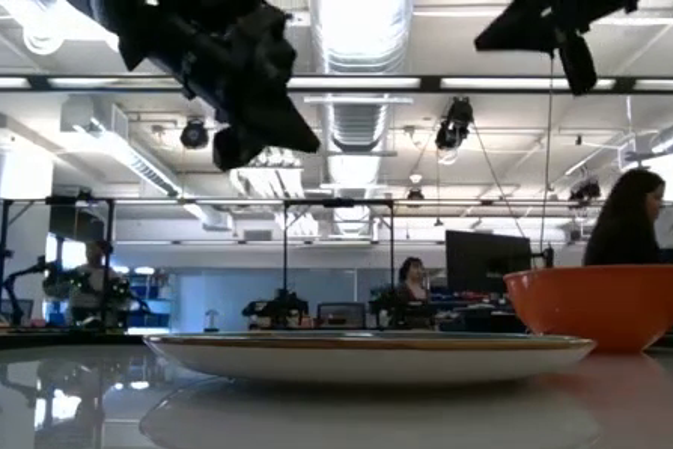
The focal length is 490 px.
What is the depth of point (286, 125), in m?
0.476
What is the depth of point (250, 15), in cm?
41.3
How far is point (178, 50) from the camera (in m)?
0.472
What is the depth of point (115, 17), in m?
0.483
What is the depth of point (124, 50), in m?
0.479
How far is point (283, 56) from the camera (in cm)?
51.7
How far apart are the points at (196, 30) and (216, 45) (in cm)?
2.5
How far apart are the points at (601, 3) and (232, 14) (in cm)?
36.0
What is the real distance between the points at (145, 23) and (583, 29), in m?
0.422
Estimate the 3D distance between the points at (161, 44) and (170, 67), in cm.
2.1
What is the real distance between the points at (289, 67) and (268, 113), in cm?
10.0
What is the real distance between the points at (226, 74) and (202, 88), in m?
0.029
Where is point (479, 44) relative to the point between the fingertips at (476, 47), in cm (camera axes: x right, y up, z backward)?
0.0, -0.2, 1.0
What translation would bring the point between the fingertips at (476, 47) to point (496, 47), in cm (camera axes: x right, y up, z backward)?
1.6, -0.7, 1.5
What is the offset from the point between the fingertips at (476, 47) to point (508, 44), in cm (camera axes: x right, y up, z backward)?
2.6, -0.7, 2.2
